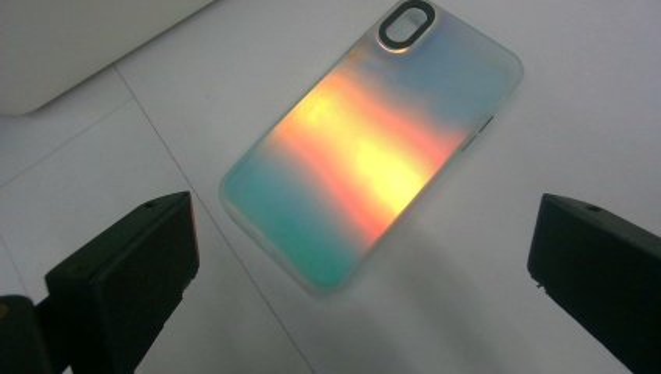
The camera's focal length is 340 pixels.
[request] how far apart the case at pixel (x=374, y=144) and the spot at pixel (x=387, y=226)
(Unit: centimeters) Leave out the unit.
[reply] 4
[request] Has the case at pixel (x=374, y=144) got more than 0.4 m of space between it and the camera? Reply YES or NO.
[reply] NO.
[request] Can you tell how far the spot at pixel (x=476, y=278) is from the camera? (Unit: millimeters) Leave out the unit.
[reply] 148
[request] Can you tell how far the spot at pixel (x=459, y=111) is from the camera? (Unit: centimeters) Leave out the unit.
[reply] 17
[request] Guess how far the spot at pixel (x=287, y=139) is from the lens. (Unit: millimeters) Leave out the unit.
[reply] 169
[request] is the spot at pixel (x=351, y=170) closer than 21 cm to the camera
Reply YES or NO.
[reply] YES.
